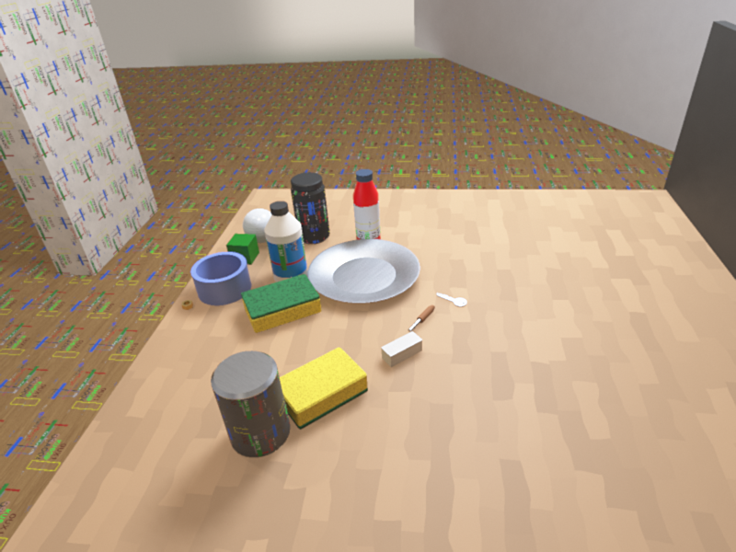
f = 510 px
How far from the camera would you say the sponge near (322, 386) is (cm)? Leave out the unit.
Answer:
65.4
What's the 3D distance the spot at pixel (247, 343) to the bottle near (366, 206) (cm)? Leave out the unit.
Answer:
33.1
Work out how much farther the bottle near (366, 206) lies from the camera than the block near (401, 349) does. (in cm) Leave out the unit.
Answer:
21.8
Say the depth of the spot at pixel (108, 269). (in cm) Leave out the unit.
Answer:
211.8
More than 40 centimetres between the camera and the spot at pixel (247, 343)?
Answer:
Yes
Give the depth of the spot at pixel (430, 292) relative to the camera. (in cm) Leave out the unit.
Answer:
85.7
Estimate how far the block near (401, 349) lies from the sponge near (322, 386) in the physical scene. (in cm) Leave out the unit.
Answer:
12.9
